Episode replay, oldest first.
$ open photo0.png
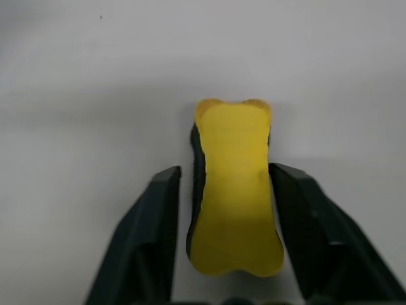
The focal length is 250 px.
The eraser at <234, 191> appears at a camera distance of 92 millimetres.
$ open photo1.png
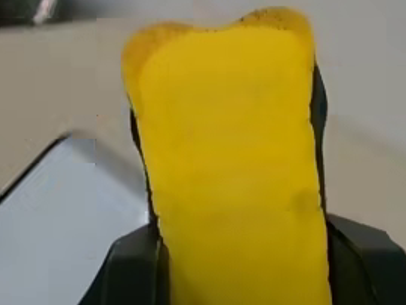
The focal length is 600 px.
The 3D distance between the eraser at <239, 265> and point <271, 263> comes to 4 millimetres.
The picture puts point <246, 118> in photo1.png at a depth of 87 millimetres.
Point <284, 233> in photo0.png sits 93 millimetres from the camera.
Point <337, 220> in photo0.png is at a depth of 69 millimetres.
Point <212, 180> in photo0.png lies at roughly 94 millimetres from the camera.
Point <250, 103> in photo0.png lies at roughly 112 millimetres from the camera.
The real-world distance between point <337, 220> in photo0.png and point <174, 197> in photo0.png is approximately 53 millimetres.
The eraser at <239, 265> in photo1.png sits 81 millimetres from the camera.
